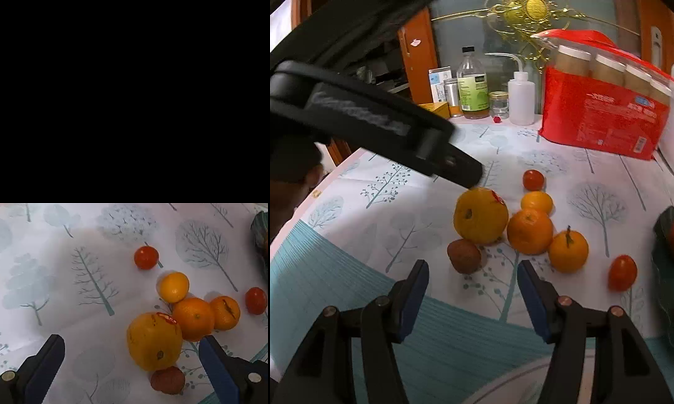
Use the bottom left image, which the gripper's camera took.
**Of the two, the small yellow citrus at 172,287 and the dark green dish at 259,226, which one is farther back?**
The dark green dish, by depth.

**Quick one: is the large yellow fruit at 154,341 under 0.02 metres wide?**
No

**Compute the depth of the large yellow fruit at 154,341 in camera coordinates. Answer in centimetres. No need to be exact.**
Maybe 15 centimetres.

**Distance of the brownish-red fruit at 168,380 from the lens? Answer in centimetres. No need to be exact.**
Looks like 16 centimetres.

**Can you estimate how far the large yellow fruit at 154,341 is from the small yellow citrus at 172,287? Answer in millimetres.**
Roughly 70 millimetres.

